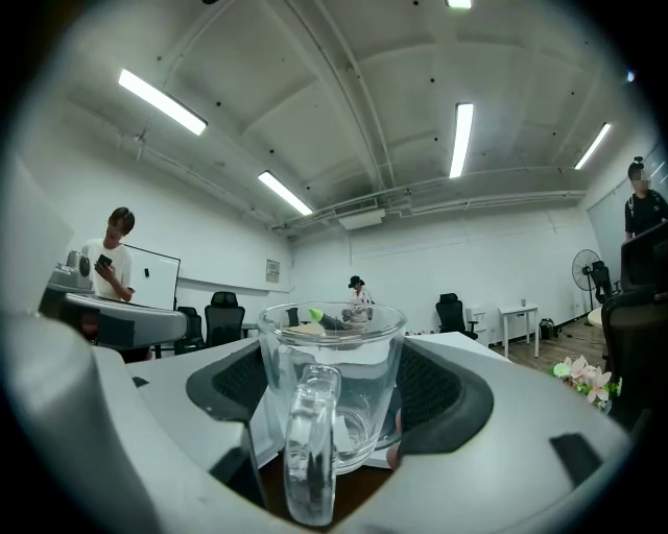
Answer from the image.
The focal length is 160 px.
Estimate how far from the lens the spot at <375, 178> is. approx. 278 cm
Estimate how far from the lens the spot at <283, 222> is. approx. 364 cm
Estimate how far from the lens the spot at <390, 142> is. approx. 218 cm
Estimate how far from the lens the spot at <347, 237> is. approx. 392 cm
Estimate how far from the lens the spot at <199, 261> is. approx. 228 cm
